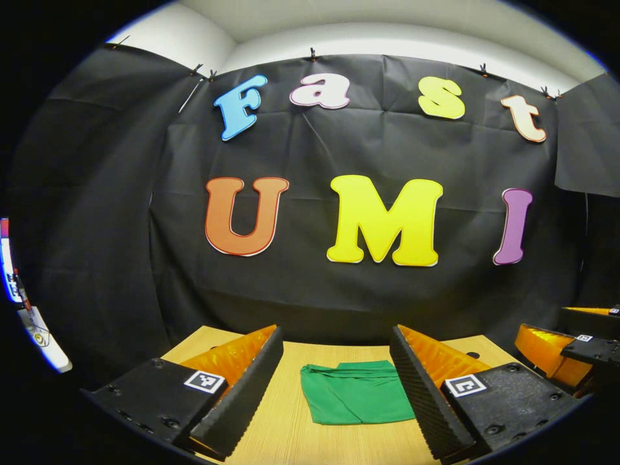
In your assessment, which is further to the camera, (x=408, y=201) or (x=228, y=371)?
(x=408, y=201)

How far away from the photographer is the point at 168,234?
0.622 m

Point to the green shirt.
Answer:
(356, 400)

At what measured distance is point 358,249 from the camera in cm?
56.8

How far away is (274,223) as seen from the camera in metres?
0.601

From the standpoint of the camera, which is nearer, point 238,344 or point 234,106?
point 238,344

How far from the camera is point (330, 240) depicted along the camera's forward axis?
583 millimetres

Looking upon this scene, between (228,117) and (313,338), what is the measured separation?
92.0 cm

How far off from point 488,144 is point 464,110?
182 millimetres

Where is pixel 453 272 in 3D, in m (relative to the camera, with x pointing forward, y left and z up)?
(0.543, -0.463, -0.151)

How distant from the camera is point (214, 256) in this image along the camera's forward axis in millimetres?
617

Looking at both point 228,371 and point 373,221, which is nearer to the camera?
point 228,371

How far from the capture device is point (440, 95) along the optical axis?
506 millimetres

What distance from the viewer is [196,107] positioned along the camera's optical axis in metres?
0.604

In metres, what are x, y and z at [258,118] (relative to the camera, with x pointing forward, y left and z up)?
(0.601, 0.195, 0.443)

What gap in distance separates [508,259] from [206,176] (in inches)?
43.13

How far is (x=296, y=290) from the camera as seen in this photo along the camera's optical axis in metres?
0.596

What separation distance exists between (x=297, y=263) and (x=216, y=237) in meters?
0.281
